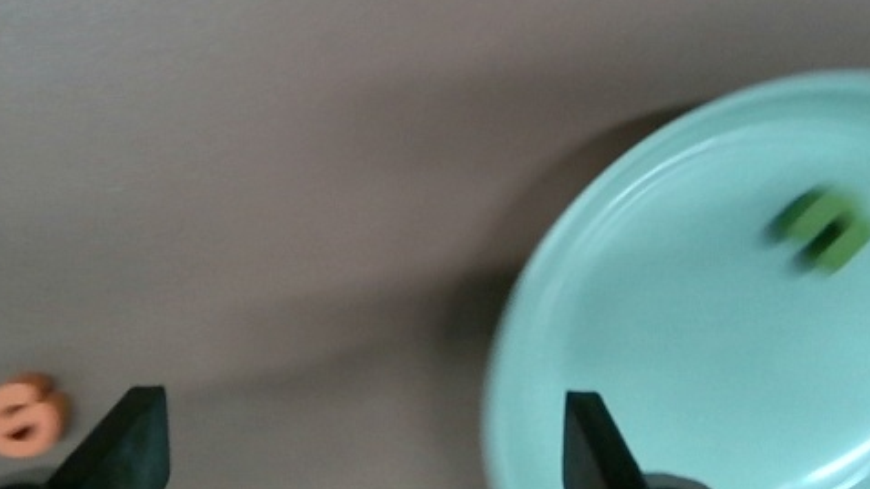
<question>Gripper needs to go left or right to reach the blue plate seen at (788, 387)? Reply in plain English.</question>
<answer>In the photo, the blue plate seen at (788, 387) is found to the right of the gripper.</answer>
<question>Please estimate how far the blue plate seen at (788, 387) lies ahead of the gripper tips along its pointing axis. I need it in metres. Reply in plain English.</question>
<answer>Looking down the gripper's axis, the fingertips are behind the blue plate seen at (788, 387) by 0.072m.</answer>
